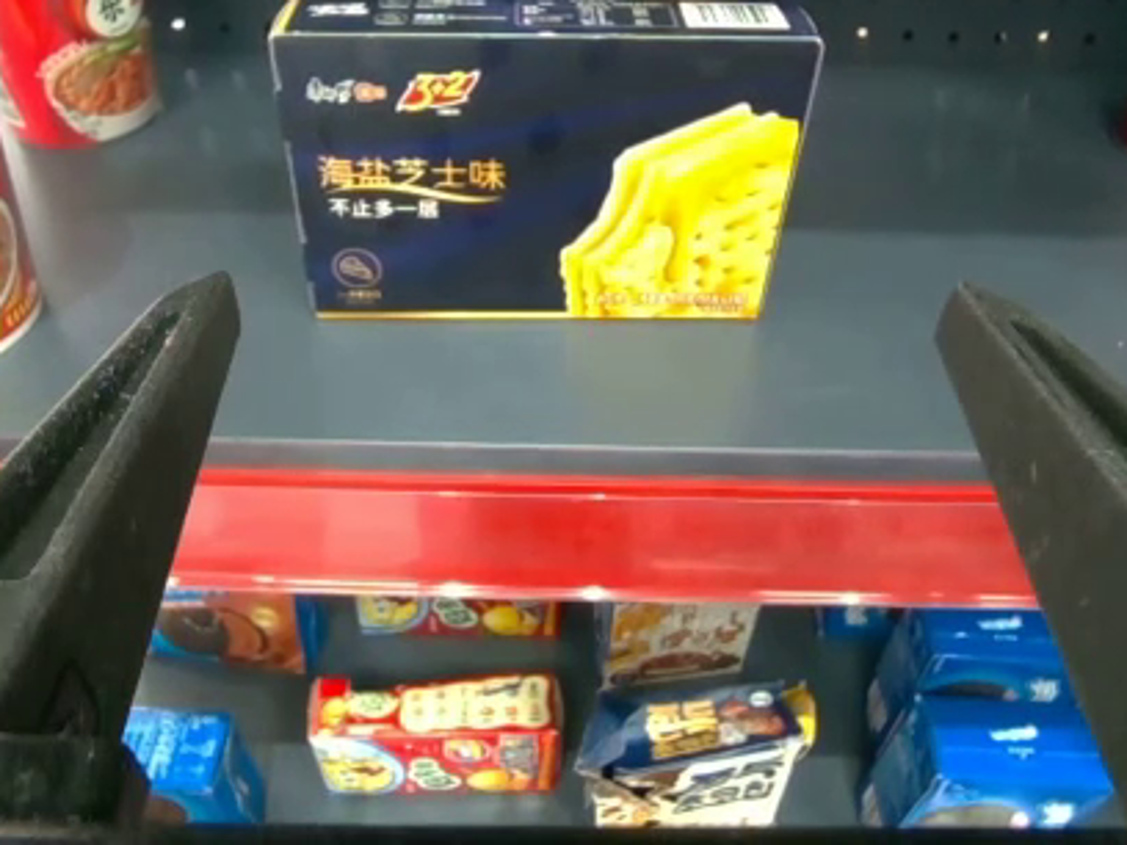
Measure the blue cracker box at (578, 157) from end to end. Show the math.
Physical span: about 15.7 cm
Edge pixels: (287, 155), (795, 160)
Span in pixels = sqrt((795 - 287)^2 + (160 - 155)^2) = 508 px
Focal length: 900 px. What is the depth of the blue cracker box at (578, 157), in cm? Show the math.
Distance = focal length * physical span / span in pixels = 900 * 15.7 / 508 = 27.8 cm
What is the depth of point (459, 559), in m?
0.279
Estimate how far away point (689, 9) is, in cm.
27.1
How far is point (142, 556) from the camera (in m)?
0.095
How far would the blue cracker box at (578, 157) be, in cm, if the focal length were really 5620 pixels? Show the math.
Distance = focal length * physical span / span in pixels = 5620 * 15.7 / 508 = 173.7 cm
